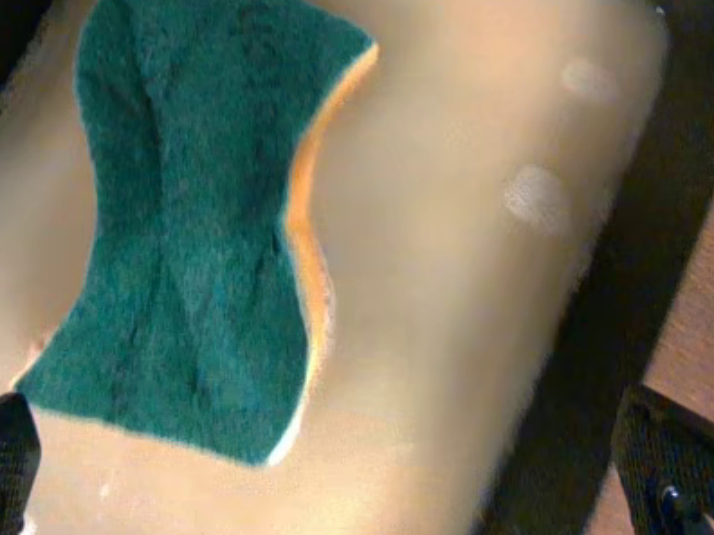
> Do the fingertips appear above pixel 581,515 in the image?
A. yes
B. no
A
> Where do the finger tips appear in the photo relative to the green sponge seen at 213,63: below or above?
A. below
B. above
A
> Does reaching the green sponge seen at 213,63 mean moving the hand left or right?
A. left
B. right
A
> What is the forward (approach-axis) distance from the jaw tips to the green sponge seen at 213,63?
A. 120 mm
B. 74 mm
B
